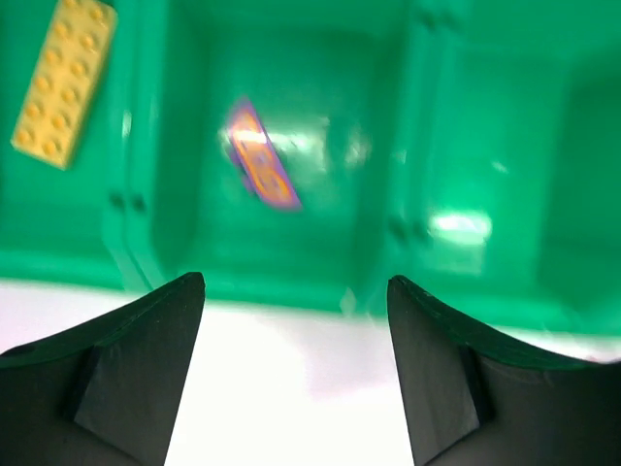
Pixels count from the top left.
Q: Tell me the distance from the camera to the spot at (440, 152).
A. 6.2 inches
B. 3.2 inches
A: A.
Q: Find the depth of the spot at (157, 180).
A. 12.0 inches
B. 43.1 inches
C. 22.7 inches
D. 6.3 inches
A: D.
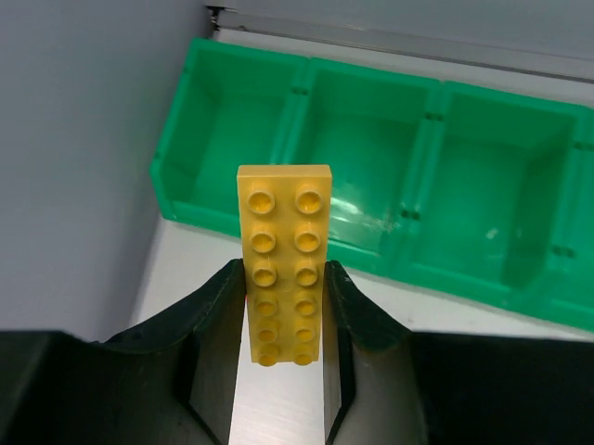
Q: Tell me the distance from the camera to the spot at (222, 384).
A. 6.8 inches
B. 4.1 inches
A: B.
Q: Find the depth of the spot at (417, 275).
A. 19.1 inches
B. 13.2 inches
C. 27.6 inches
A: B.
